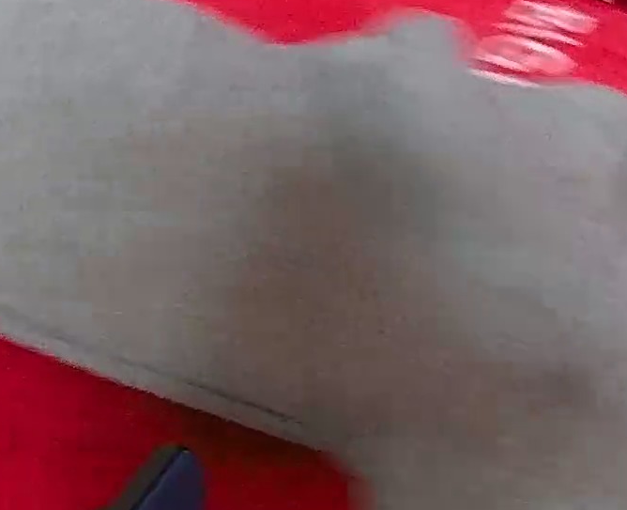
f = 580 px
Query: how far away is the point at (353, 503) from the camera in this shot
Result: 128 mm
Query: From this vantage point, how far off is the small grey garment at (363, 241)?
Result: 157 mm
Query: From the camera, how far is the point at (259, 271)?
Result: 151 mm
